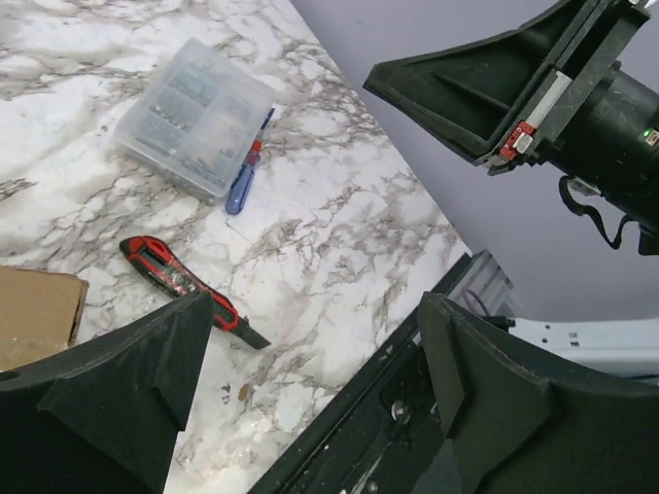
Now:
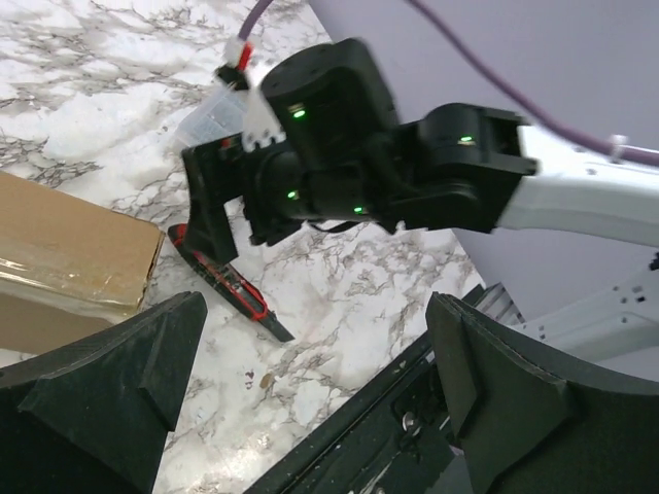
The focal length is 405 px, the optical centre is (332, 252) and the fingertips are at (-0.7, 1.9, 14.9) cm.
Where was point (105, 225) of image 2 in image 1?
[11, 288]
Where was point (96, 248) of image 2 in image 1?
[1, 320]
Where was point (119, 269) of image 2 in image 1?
[32, 339]
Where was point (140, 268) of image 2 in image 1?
[59, 331]
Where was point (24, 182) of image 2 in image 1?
out of view
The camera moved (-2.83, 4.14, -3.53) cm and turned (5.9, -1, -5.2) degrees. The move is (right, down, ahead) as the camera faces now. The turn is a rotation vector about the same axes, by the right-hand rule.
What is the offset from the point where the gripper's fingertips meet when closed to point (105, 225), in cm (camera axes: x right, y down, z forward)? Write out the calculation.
In image 1: (11, 288)
Lens distortion: small
Without the rotation = (11, 288) rotated by (-5.9, 1, 5.2) degrees = (15, 301)
Shift in x = 15 - 105 = -90 px
Pixels from centre = 15 - 332 = -317 px
Depth = (focal length * move right - pixels from centre * move ahead) / shift = (405 * (-2.83) - (-317) * (-3.53)) / (-90) = (-1146.15 - 1119.01) / (-90) = -2265.16 / (-90) = 25.2 cm
Right of the camera: about -14.3 cm
Down from the camera: about -1.6 cm
From the fingertips = (right, down, depth) - fingertips = (-14.3, -1.6, 25.2) - (-0.7, 1.9, 14.9) = (-13.6, -3.5, 10.3) cm
If I closed now, would that point be between the fingertips? no
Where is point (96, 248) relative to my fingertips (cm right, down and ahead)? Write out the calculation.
In image 1: (1, 320)
Lens distortion: small
Without the rotation = (1, 320) rotated by (-5.9, 1, 5.2) degrees = (0, 332)
Shift in x = 0 - 96 = -96 px
Pixels from centre = 0 - 332 = -332 px
Depth = (focal length * move right - pixels from centre * move ahead) / shift = (405 * (-2.83) - (-332) * (-3.53)) / (-96) = (-1146.15 - 1171.96) / (-96) = -2318.11 / (-96) = 24.1 cm
Right of the camera: about -14.2 cm
Down from the camera: about -0.2 cm
From the fingertips = (right, down, depth) - fingertips = (-14.2, -0.2, 24.1) - (-0.7, 1.9, 14.9) = (-13.5, -2.1, 9.2) cm
If I closed now, would that point be between the fingertips? no
